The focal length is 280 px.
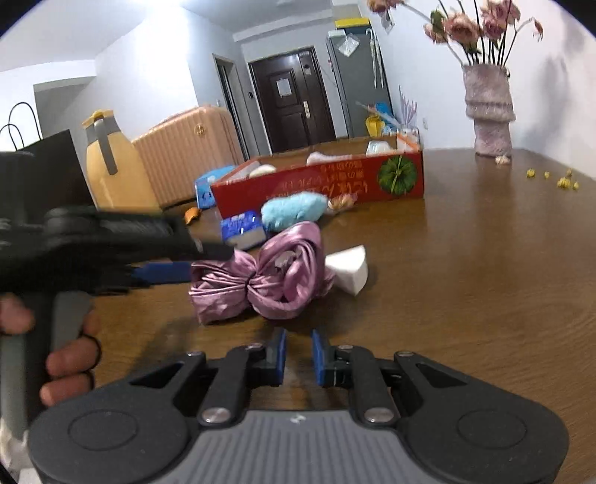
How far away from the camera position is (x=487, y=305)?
0.171 m

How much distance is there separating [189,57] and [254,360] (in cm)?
339.2

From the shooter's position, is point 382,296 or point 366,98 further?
point 366,98

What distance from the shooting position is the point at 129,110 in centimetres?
245.7

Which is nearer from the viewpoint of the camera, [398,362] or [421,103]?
[398,362]

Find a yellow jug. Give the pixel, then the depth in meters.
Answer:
(112, 164), 0.443 meters

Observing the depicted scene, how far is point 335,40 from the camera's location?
227.5cm

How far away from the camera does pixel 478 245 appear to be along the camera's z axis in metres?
0.237

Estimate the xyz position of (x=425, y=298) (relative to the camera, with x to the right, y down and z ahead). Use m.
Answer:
(0.097, 0.023, 0.198)

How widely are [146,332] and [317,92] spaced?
496.5cm

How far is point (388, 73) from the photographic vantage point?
2.269 m

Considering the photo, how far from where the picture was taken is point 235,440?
47 millimetres

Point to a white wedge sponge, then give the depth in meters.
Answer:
(350,268), 0.214 meters

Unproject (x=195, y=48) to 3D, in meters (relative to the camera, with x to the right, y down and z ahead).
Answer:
(-1.218, -2.592, 2.300)

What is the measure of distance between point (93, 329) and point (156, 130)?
2.209 feet

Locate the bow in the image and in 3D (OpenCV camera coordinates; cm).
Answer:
(261, 279), at (-2.7, 0.7, 19.4)

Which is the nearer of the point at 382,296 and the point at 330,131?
the point at 382,296

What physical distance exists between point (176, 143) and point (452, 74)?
1301mm

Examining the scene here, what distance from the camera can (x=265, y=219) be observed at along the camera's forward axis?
0.350 meters

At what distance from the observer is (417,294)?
0.672 ft
